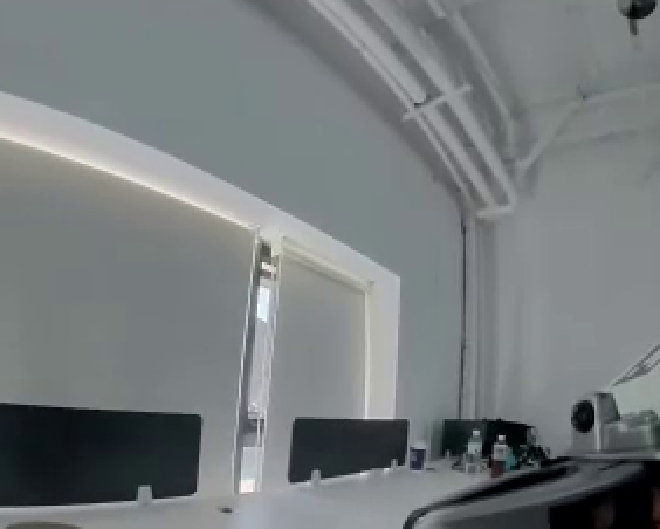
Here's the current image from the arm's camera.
- For this image, determine the depth of the surface at (537, 99).
- 3.34 m
- need distance the surface at (455, 59) to the surface at (375, 286)
- 1.90 m
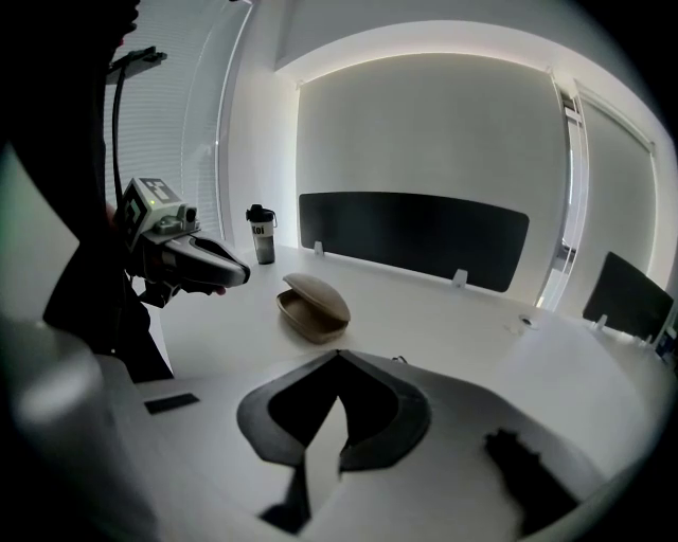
- For this image, determine the depth of the surface at (305, 155).
- 0.77 m
- need distance the surface at (363, 160) to the surface at (277, 180)
- 0.48 m
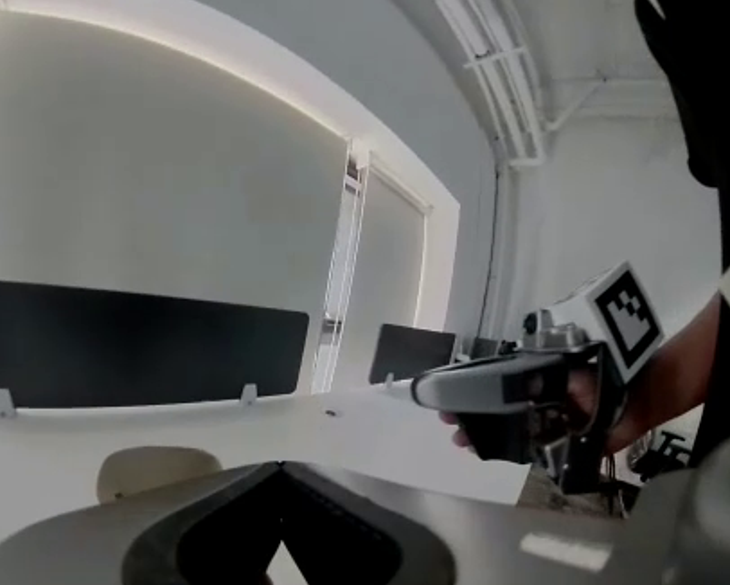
- For this image, determine the depth of the surface at (527, 231).
- 2.99 m
- need distance the surface at (78, 216) to the surface at (356, 236)
- 1.05 m
